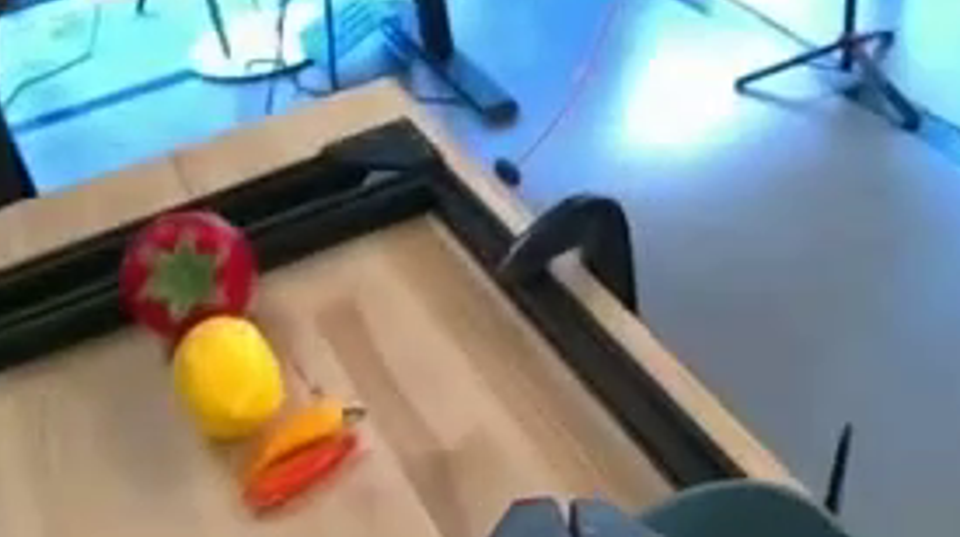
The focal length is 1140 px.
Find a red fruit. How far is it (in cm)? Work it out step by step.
Pixel: (186, 263)
Edge pixels: (119, 293), (249, 250)
Apparent span = sqrt((249 - 119)^2 + (293 - 250)^2) = 137 px
Real span: about 6.9 cm
Distance from the camera = focal length * real span / apparent span = 1140 * 6.9 / 137 = 57.4 cm
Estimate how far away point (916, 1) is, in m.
2.785
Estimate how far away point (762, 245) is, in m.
2.106
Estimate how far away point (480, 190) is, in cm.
65.4
